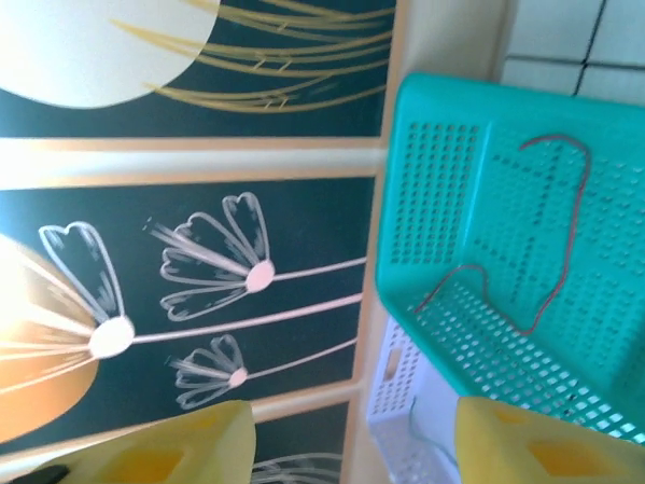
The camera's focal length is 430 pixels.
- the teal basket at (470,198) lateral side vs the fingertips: right
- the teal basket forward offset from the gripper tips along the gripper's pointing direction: 408 millimeters
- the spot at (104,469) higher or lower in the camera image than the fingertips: lower
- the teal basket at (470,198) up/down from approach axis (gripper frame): down 81 millimeters
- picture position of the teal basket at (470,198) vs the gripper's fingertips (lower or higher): higher
